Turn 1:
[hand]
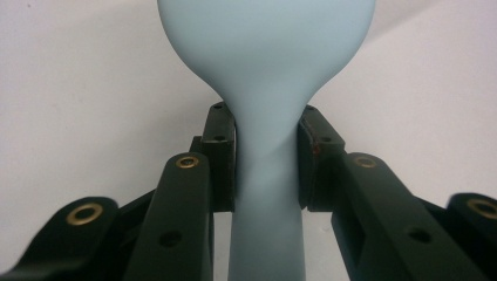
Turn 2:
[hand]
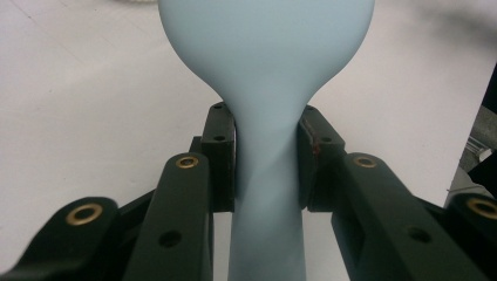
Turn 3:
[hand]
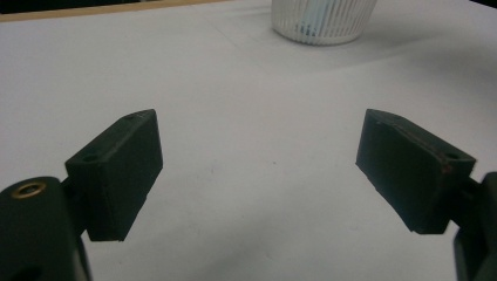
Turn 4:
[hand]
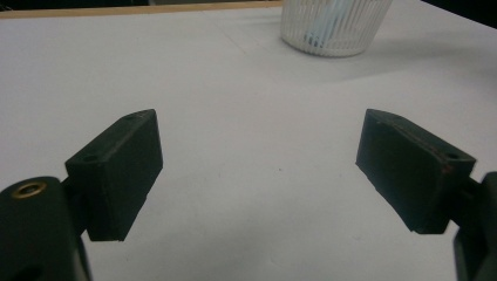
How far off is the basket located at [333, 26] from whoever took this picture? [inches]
11 in.
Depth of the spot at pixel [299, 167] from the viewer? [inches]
7 in.
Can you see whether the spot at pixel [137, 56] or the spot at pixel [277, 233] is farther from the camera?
The spot at pixel [137, 56].
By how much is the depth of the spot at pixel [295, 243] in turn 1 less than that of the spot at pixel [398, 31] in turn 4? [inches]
13 in.
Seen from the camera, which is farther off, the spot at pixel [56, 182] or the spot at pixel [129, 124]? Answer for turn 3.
The spot at pixel [129, 124].
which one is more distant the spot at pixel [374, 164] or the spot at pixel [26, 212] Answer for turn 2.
The spot at pixel [26, 212].
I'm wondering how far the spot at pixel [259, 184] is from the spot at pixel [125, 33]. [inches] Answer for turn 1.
7 in.
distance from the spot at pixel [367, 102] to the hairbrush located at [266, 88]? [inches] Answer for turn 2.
7 in.
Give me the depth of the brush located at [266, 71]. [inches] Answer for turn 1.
3 in.
